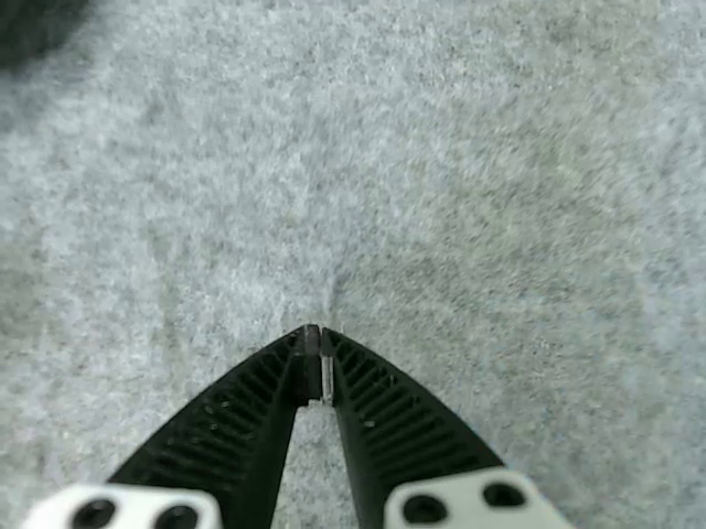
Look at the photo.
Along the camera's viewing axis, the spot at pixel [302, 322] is fourteen centimetres out.
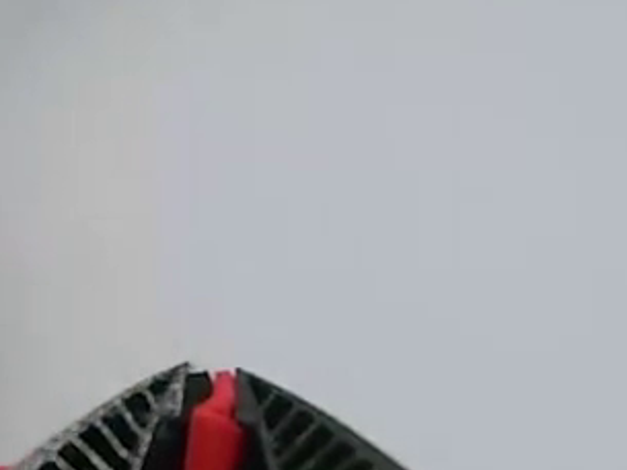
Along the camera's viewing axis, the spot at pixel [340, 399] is sixty-nine centimetres out.
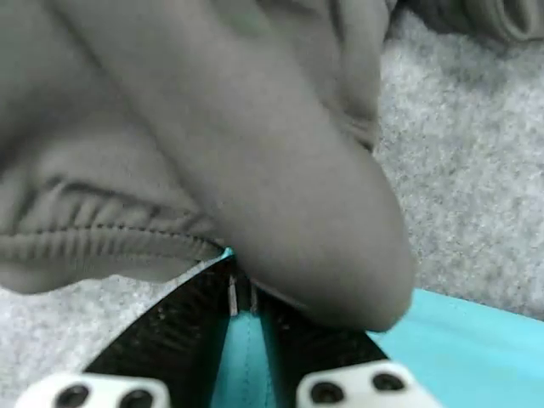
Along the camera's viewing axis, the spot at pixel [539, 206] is thirteen centimetres out.
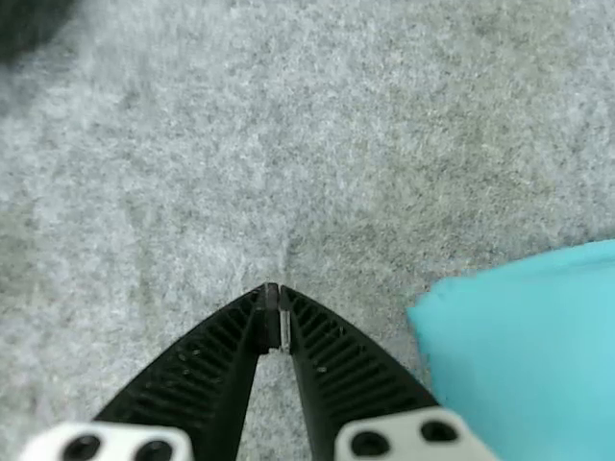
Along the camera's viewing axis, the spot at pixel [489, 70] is fifteen centimetres out.
